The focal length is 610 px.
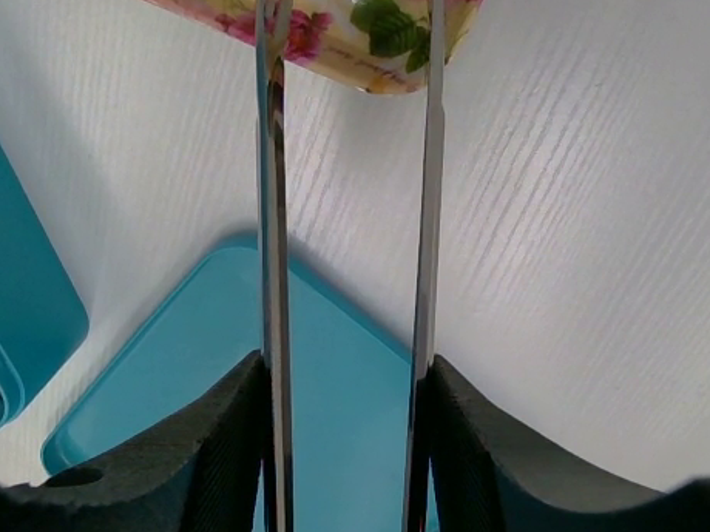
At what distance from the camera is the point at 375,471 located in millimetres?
296

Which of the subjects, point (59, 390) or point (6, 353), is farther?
point (59, 390)

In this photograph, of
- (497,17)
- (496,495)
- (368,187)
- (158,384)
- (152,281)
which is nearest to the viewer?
(496,495)

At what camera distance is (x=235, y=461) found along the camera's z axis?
0.311ft

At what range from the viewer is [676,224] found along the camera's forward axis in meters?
0.227

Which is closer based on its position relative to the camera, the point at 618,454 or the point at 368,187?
the point at 368,187

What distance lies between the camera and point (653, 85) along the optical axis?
0.677 feet

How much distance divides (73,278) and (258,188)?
9.8 cm

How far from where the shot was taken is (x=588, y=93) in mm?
209

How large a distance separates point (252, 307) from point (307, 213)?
50 mm

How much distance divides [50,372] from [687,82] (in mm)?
262

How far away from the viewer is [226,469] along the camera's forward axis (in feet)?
0.291

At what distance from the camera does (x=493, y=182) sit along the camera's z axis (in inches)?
8.92

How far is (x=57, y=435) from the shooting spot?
305 mm

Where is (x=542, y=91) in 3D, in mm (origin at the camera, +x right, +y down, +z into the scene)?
(65, -60, 211)

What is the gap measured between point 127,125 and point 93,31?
34 millimetres

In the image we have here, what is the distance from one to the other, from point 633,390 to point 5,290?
0.260m

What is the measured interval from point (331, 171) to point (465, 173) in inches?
1.98

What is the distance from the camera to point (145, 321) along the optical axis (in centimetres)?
26.9

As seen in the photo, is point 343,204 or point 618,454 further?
point 618,454

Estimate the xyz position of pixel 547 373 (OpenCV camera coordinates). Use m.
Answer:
(0.084, 0.047, 0.262)

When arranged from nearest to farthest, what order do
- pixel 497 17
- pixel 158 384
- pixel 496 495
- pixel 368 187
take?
pixel 496 495, pixel 497 17, pixel 368 187, pixel 158 384

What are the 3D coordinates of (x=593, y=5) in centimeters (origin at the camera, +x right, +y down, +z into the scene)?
(7.7, -8.4, 19.7)
